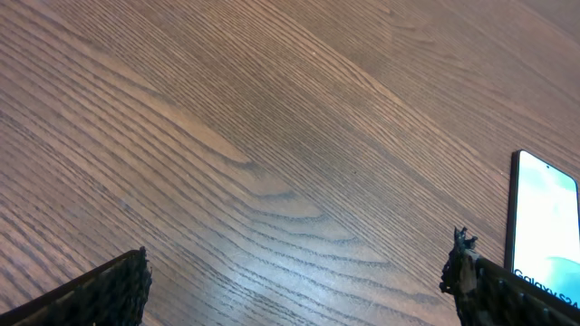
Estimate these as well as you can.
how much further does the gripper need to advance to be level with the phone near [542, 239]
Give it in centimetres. Roughly 14.7 centimetres.
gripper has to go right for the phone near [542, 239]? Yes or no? Yes.
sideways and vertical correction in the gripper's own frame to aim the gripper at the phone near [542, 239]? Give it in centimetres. 23.9 centimetres to the right; 11.4 centimetres down.
